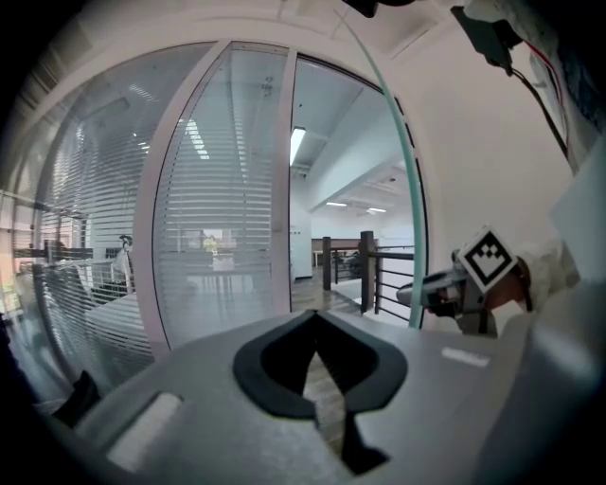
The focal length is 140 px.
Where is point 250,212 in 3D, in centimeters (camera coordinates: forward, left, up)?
(40.7, 17.5, 8.1)

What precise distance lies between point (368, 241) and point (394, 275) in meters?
0.53

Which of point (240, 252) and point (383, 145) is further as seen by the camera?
point (383, 145)

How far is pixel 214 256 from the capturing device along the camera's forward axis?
0.37 meters

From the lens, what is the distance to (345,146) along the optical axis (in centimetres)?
211.9

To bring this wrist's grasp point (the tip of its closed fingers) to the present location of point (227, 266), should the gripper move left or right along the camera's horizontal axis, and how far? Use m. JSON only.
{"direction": "left", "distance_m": 0.245}

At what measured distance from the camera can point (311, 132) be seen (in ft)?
8.12

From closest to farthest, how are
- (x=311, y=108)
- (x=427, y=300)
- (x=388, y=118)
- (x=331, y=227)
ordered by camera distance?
(x=427, y=300)
(x=388, y=118)
(x=311, y=108)
(x=331, y=227)

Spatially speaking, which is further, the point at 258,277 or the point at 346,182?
the point at 346,182

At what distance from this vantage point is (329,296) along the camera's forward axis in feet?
8.72

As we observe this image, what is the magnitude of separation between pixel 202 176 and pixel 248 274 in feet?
1.10

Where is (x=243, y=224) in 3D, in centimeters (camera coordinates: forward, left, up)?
(40.0, 19.2, 4.6)

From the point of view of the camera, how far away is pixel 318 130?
242.6 cm

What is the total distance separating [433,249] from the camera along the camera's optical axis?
0.69 metres

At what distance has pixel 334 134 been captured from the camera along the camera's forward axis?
236.3 centimetres

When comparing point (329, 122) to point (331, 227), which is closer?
point (329, 122)

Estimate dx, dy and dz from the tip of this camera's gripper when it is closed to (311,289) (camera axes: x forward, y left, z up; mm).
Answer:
(2930, -47, -1048)

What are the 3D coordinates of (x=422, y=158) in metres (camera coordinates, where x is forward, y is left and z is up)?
(0.704, -0.741, 0.527)

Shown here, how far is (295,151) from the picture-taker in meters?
2.28

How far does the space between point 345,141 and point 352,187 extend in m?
0.81

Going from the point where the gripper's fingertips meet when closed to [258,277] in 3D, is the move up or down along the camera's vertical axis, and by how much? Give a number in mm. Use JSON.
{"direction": "down", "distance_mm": 60}

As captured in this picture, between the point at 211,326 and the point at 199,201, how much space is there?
38.4 centimetres

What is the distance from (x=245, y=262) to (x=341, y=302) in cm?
230.0

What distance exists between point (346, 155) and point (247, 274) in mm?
2427

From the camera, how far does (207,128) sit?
1.149 ft

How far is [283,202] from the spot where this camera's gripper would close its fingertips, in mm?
375

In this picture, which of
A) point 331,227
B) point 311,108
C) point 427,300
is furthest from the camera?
point 331,227
